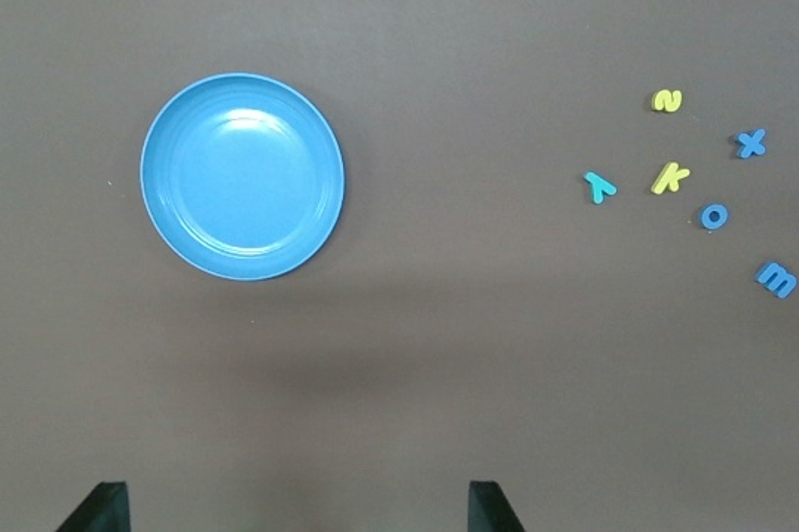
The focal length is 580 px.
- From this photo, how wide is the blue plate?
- Close to 0.195 m.
